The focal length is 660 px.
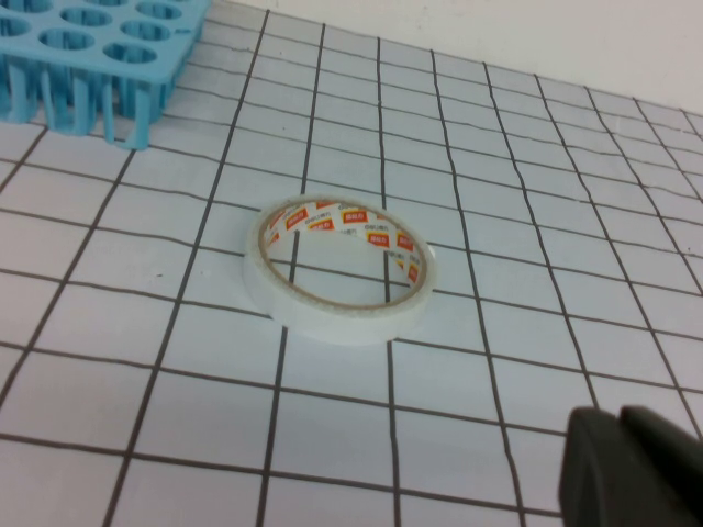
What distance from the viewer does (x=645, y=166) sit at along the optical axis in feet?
1.52

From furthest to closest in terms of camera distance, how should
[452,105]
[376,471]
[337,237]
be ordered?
1. [452,105]
2. [337,237]
3. [376,471]

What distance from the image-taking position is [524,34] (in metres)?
0.52

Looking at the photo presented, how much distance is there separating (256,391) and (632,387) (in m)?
0.17

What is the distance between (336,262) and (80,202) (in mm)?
119

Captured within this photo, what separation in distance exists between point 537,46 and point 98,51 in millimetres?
346

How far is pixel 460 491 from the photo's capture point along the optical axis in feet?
0.78

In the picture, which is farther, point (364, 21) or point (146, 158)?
point (364, 21)

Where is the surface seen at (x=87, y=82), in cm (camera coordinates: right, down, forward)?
(-12.1, -9.0, 31.8)

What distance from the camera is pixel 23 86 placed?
31.9 centimetres

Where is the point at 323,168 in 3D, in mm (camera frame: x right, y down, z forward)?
(-11, -57, 370)

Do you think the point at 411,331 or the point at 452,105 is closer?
the point at 411,331

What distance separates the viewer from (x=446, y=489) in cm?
23.6

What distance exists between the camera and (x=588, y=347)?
0.31 meters

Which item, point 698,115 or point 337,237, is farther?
point 698,115

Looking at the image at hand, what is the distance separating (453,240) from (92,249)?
17.6 cm

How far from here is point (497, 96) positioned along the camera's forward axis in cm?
49.4

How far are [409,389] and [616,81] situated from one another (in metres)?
0.39

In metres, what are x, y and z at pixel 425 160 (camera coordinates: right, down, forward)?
(0.050, -0.067, 0.403)

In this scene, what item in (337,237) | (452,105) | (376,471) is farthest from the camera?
(452,105)

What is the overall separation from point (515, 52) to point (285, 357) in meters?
0.37

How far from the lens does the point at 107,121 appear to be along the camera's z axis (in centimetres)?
33.4

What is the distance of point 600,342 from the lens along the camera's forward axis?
1.033ft
